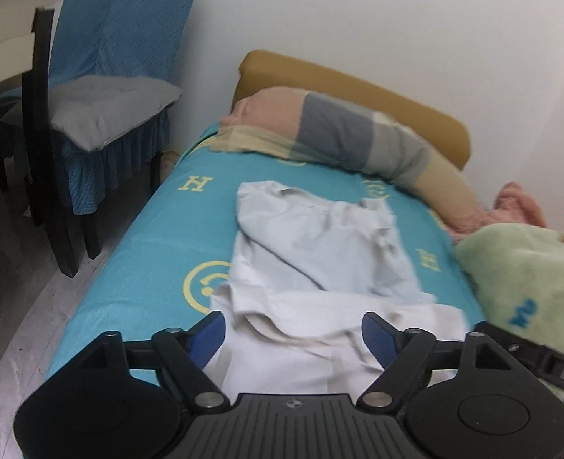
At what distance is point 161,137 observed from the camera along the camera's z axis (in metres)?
0.845

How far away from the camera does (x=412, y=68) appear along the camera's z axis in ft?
2.684

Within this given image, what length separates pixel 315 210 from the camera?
1.215 feet

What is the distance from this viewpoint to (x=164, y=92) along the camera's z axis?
710 millimetres

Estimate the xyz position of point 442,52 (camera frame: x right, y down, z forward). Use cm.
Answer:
(55.9, -64.5, 75.6)

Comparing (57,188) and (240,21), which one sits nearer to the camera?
(57,188)

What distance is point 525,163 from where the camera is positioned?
2.960 ft

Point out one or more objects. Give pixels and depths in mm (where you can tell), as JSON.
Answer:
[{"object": "green fleece blanket", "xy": [534, 280], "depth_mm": 313}, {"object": "long patchwork pillow", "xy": [330, 133], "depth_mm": 567}, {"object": "grey cushion", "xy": [100, 110], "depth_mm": 522}, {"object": "floor", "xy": [23, 306]}, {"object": "teal bed sheet", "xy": [157, 249], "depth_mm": 317}, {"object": "pale grey-white garment", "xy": [315, 256], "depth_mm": 299}]

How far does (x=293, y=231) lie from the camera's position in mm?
330

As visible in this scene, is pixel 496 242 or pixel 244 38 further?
pixel 244 38

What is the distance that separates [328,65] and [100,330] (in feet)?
3.224

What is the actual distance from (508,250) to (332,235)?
314 millimetres

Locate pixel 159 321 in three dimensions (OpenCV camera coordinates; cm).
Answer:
(-11.8, 8.6, 24.4)

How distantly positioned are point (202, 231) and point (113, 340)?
0.914 feet

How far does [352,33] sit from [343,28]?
0.036 metres

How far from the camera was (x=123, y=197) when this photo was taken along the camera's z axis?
965mm

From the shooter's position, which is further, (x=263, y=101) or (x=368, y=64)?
(x=368, y=64)

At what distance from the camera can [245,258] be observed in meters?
0.315
